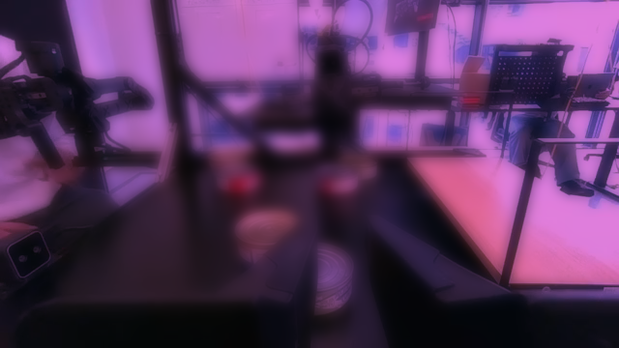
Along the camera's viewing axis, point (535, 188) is 0.50 meters out.
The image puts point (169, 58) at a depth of 0.67 meters.
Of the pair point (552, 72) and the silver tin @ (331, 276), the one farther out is point (552, 72).
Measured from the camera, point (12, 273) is 0.35 meters away.
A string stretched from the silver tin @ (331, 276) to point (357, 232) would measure 0.15 meters.
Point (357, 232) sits 0.47 meters from the camera.
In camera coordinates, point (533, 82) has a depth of 1.99 meters.
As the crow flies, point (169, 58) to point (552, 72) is 2.30 meters.
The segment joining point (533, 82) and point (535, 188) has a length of 1.92 meters.
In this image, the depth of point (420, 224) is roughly 0.49 meters.
